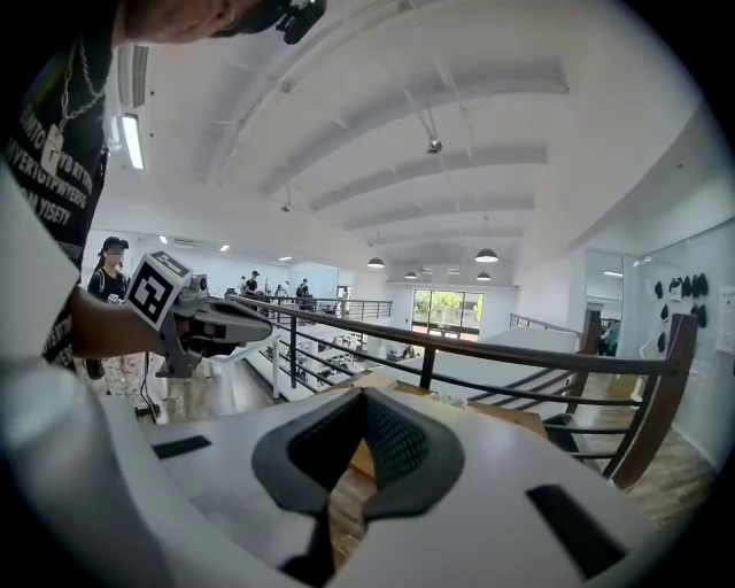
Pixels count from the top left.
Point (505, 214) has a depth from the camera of 3.56 metres.
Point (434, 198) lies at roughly 3.85 metres from the camera.
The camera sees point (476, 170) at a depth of 2.59 metres.
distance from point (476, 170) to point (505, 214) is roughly 1.81 metres
